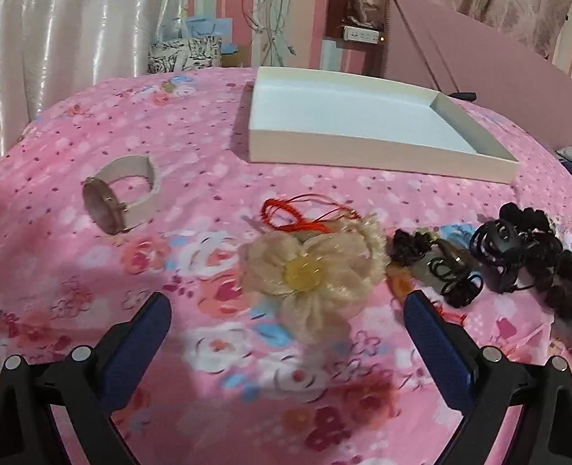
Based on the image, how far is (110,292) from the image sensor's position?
14.5 cm

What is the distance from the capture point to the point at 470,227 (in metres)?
0.212

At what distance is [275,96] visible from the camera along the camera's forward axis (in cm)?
37.7

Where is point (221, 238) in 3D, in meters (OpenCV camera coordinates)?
(-0.043, 0.004, 0.184)

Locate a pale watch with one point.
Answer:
(120, 198)

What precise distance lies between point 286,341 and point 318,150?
0.558 ft

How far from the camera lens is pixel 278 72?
1.297ft

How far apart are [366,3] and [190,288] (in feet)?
4.060

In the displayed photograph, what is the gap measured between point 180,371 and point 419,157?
0.266 m

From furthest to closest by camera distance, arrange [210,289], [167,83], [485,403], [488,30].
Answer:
[488,30]
[167,83]
[210,289]
[485,403]

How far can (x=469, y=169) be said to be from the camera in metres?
0.262

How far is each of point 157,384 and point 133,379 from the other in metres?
0.050

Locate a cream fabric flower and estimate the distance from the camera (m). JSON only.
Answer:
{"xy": [309, 276], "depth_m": 0.147}

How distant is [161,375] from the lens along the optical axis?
116 millimetres

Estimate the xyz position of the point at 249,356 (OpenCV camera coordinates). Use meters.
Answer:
(-0.018, 0.061, 0.130)

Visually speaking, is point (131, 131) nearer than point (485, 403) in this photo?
No

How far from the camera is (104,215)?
0.558ft

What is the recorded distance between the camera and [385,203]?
0.225 meters

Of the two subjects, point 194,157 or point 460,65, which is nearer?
point 194,157

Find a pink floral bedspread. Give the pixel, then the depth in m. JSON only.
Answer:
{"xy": [111, 116], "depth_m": 0.295}

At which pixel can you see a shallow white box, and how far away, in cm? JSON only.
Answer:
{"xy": [377, 152], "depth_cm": 24.7}
